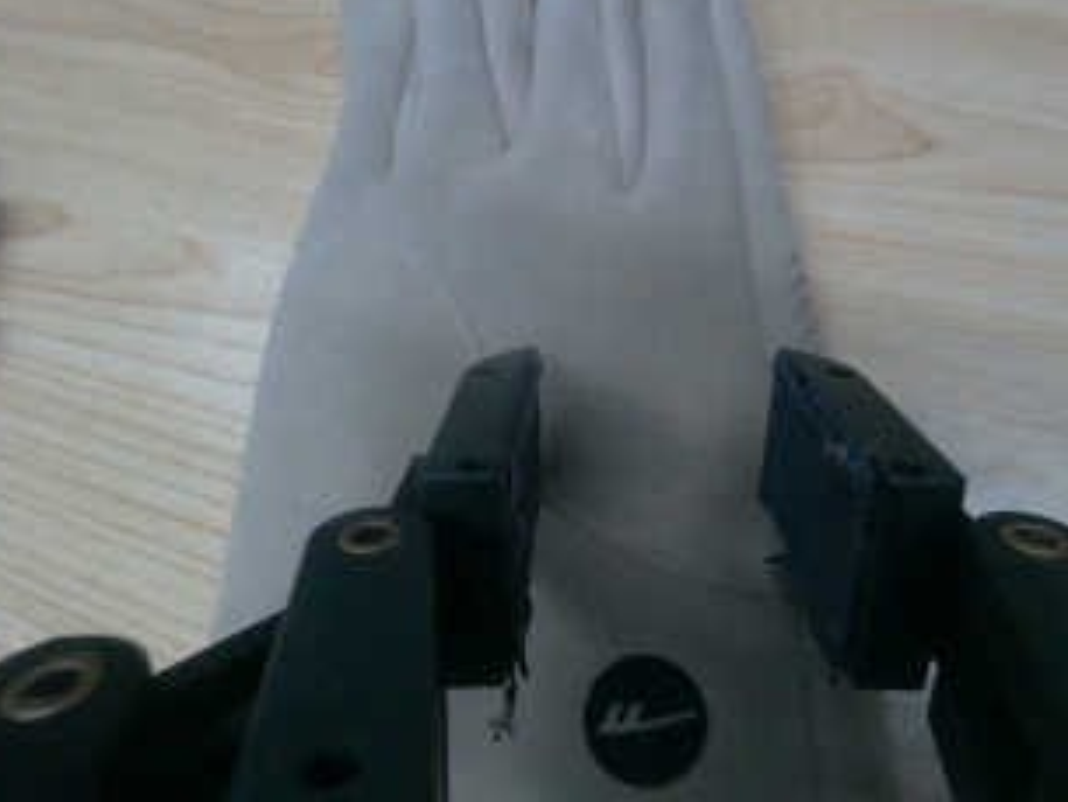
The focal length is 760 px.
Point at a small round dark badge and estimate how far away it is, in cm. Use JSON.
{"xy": [646, 702], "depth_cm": 8.6}
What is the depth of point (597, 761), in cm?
8.3
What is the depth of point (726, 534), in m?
0.094
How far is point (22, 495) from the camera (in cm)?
12.9
